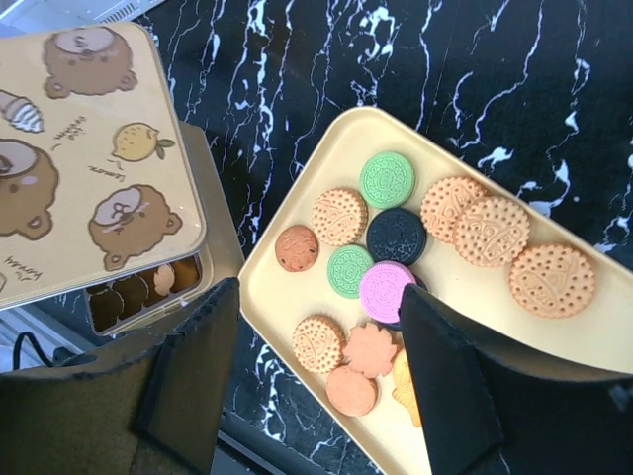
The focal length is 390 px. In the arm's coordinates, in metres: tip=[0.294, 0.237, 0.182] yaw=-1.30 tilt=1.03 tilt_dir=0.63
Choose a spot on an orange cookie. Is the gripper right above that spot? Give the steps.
Orange cookie: pixel (552, 277)
Going straight down, the gripper lands at: (429, 278)
Gap right in the image ≈ 0.080 m
Gap up in the image ≈ 0.002 m
Image right, in the arm's axes = (cos(yaw), sin(yaw)) = (cos(-1.30), sin(-1.30)) = (0.267, -0.964)
Image up, in the arm's axes = (-sin(yaw), cos(yaw)) = (0.964, 0.267)
Move = gap right × image right + gap up × image up = 0.080 × (0.267, -0.964) + 0.002 × (0.964, 0.267) = (0.023, -0.077) m
New position = tip + move = (0.294, 0.237) + (0.023, -0.077) = (0.317, 0.160) m
Length of the move = √(0.023² + (-0.077)²) = 0.080 m
Lined up (within 0.02 m)? 0.080 ≥ 0.02, so no
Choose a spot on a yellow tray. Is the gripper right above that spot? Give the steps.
Yellow tray: pixel (278, 297)
Going straight down, the gripper lands at: (429, 278)
Gap right in the image ≈ -0.139 m
Gap up in the image ≈ -0.018 m
Image right, in the arm's axes = (cos(yaw), sin(yaw)) = (cos(-1.30), sin(-1.30)) = (0.267, -0.964)
Image up, in the arm's axes = (-sin(yaw), cos(yaw)) = (0.964, 0.267)
Move = gap right × image right + gap up × image up = -0.139 × (0.267, -0.964) + (-0.018) × (0.964, 0.267) = (-0.054, 0.129) m
New position = tip + move = (0.294, 0.237) + (-0.054, 0.129) = (0.240, 0.366) m
Length of the move = √((-0.054)² + 0.129²) = 0.140 m
Lined up (within 0.02 m)? 0.140 ≥ 0.02, so no
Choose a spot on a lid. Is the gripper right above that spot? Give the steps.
Lid: pixel (100, 202)
Going straight down, the gripper lands at: (429, 278)
Gap right in the image ≈ -0.190 m
Gap up in the image ≈ 0.056 m
Image right, in the arm's axes = (cos(yaw), sin(yaw)) = (cos(-1.30), sin(-1.30)) = (0.267, -0.964)
Image up, in the arm's axes = (-sin(yaw), cos(yaw)) = (0.964, 0.267)
Move = gap right × image right + gap up × image up = -0.190 × (0.267, -0.964) + 0.056 × (0.964, 0.267) = (0.003, 0.198) m
New position = tip + move = (0.294, 0.237) + (0.003, 0.198) = (0.297, 0.435) m
Length of the move = √(0.003² + 0.198²) = 0.198 m
Lined up (within 0.02 m)? 0.198 ≥ 0.02, so no
